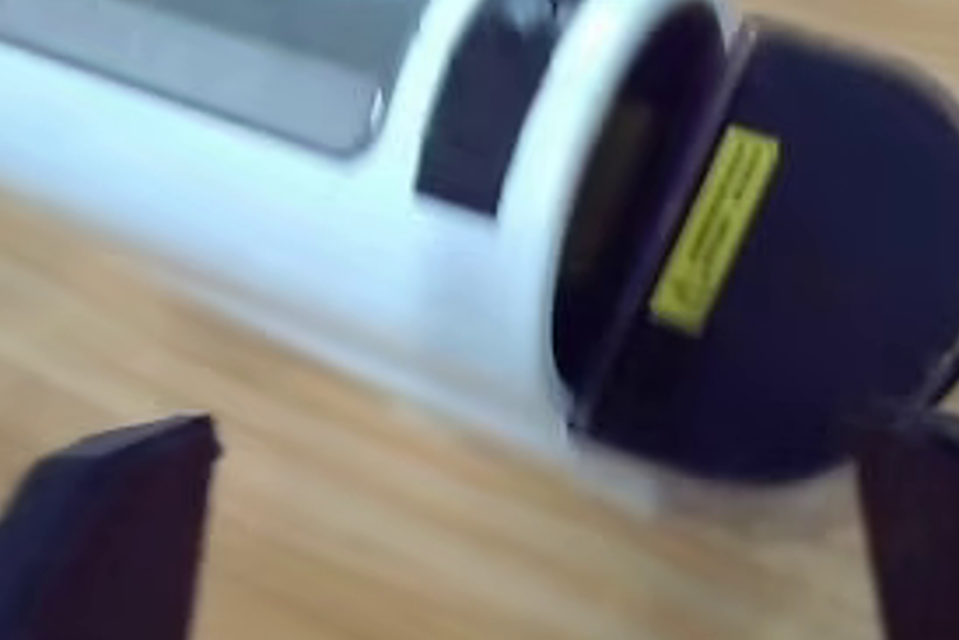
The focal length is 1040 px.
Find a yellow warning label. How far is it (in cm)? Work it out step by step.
Pixel: (743, 169)
Opposite edges: (670, 327), (759, 133)
Size in pixels = √((759 - 670)² + (327 - 133)²) = 213 px
True size ≈ 4.9 cm
Distance = focal length × true size / size in pixels = 1040 × 4.9 / 213 = 23.9 cm
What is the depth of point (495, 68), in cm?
19.6
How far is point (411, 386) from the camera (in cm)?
27.8
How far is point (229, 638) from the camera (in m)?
0.44
